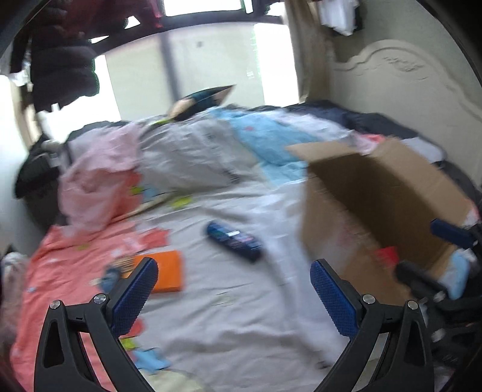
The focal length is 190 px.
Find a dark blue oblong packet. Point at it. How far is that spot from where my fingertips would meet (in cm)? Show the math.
Where the fingertips would meet: pixel (233, 255), depth ≈ 13.1 cm
Dark blue oblong packet: pixel (233, 241), depth ≈ 34.6 cm
Ahead = object depth - fingertip depth = 34.6 - 13.1 = 21.5 cm
Right of the fingertips ≈ -0.1 cm
Down from the fingertips ≈ 3.0 cm
Distance = sqrt(ahead^2 + right^2 + down^2) = sqrt(21.5^2 + (-0.1)^2 + 3.0^2) = 21.7 cm
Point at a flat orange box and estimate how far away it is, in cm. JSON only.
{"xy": [167, 271], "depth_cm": 31.0}
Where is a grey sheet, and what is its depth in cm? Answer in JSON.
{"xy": [228, 325], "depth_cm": 24.1}
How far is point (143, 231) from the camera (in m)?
0.44
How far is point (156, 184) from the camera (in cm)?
50.9
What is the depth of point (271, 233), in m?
0.32
